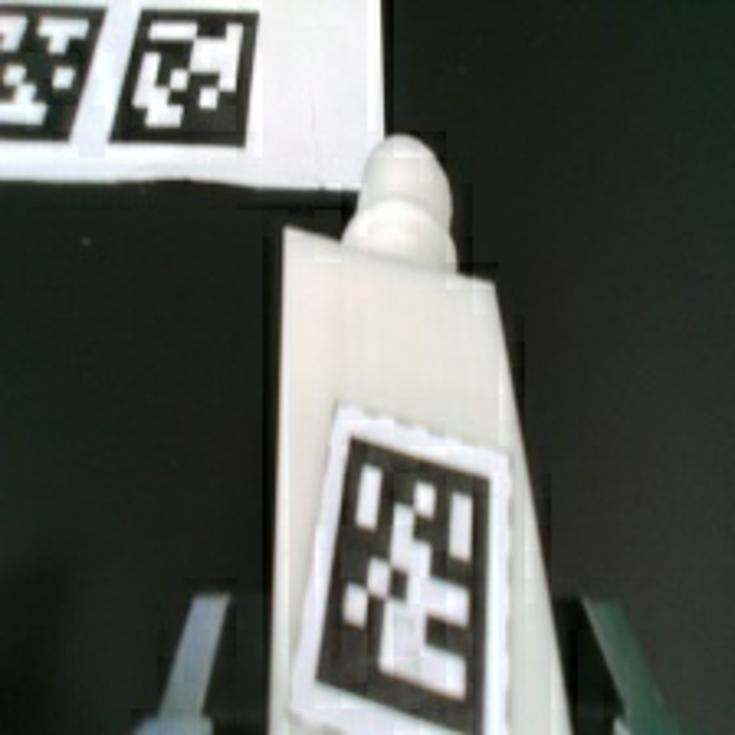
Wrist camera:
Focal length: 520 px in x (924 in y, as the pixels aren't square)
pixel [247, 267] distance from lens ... 166 mm
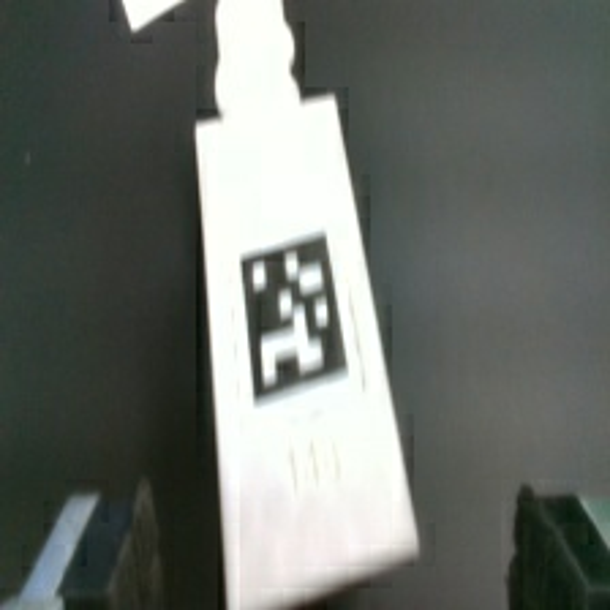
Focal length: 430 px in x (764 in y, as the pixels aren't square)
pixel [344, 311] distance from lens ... 91 mm
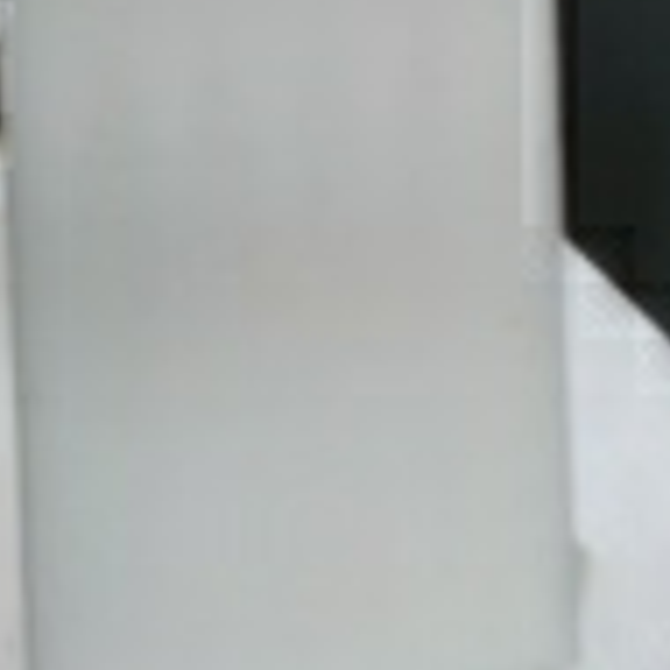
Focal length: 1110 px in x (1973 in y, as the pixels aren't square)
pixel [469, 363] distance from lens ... 69 mm
